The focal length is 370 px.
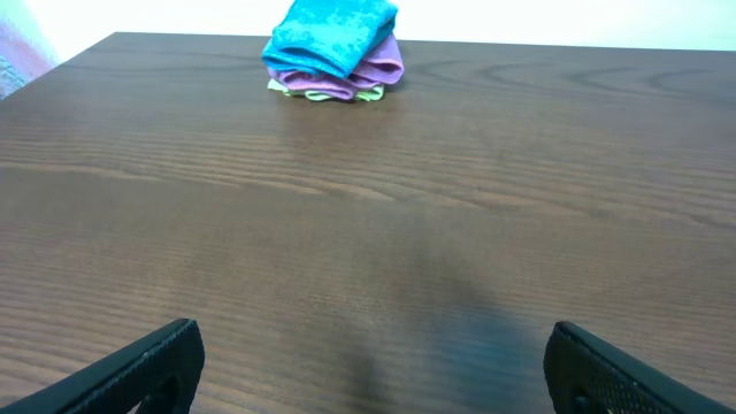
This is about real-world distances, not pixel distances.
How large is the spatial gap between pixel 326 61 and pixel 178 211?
0.204 metres

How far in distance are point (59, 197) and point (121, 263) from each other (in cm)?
12.2

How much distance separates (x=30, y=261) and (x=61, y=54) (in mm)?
619

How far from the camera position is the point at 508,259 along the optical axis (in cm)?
27.6

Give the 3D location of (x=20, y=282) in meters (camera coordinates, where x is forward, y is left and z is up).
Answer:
(0.273, 0.259, -0.055)

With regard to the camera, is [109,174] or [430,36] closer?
[109,174]

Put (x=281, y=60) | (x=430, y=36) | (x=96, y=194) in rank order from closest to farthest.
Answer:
1. (x=96, y=194)
2. (x=281, y=60)
3. (x=430, y=36)

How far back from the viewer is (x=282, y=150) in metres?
0.378

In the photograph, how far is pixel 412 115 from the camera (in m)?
0.415

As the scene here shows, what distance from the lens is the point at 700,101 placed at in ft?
1.376

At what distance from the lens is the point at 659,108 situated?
1.353 feet

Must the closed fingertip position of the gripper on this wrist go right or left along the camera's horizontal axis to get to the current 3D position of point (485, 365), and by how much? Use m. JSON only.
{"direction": "right", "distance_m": 0.070}

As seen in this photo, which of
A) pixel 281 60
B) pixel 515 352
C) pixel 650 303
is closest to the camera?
pixel 515 352

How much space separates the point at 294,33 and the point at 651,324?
393 mm

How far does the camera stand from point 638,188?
1.066ft

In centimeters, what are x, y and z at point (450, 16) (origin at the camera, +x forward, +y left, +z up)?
(55.1, -11.8, 28.4)

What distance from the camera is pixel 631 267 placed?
0.268 meters

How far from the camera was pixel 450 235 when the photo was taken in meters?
0.293

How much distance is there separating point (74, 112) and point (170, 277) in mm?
318

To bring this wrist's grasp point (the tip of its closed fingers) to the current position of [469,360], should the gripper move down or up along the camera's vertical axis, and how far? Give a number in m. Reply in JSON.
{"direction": "down", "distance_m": 0.058}

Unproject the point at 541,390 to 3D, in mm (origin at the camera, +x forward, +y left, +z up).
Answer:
(211, -97, -104)

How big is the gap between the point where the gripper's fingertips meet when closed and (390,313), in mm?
158

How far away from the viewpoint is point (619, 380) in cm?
6.8

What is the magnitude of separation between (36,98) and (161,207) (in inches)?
12.50

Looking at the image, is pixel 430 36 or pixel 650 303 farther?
pixel 430 36

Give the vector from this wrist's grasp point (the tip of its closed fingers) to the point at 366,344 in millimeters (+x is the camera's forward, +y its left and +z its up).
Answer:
(138, 2, -51)
